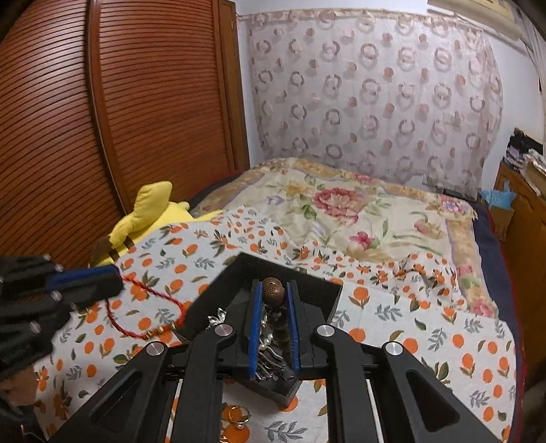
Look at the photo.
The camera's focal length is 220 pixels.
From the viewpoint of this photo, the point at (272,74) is 174.9 cm away.
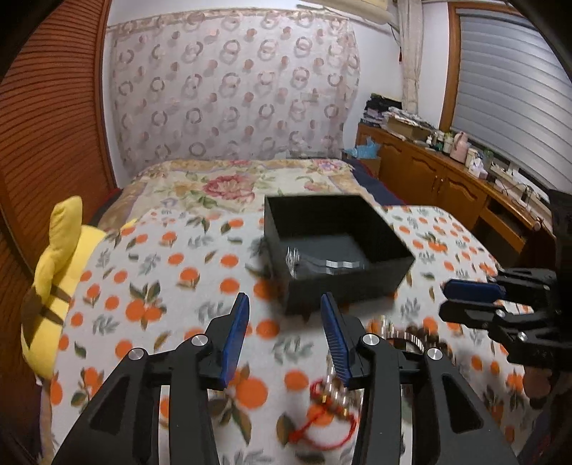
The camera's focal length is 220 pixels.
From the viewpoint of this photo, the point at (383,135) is 167.6 cm away.
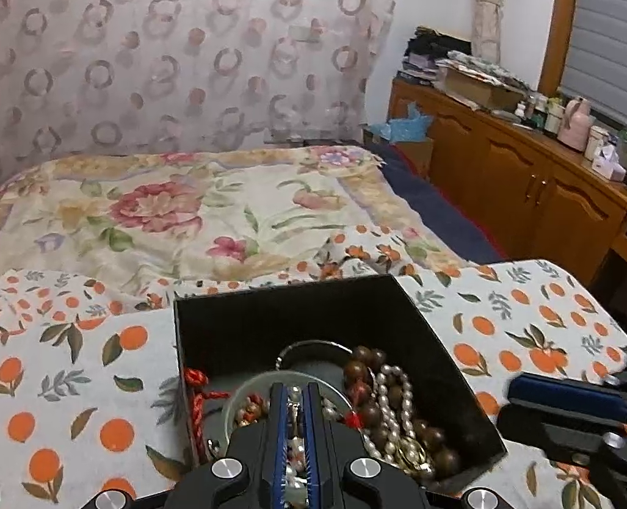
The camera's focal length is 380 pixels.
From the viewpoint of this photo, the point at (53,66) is 132.7 cm away.
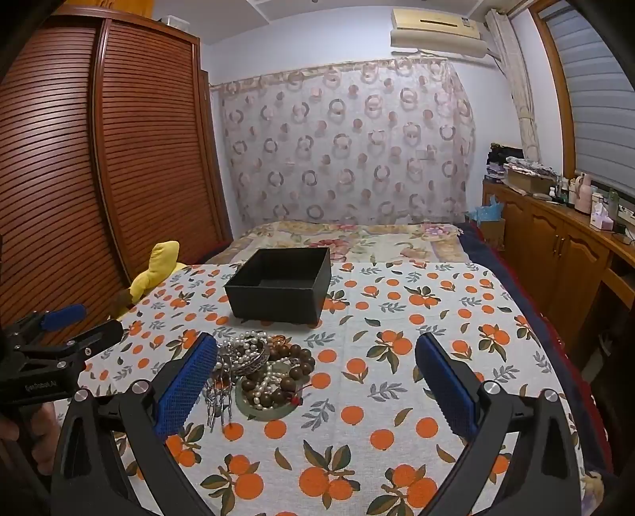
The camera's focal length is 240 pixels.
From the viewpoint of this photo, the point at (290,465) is 15.4 cm away.
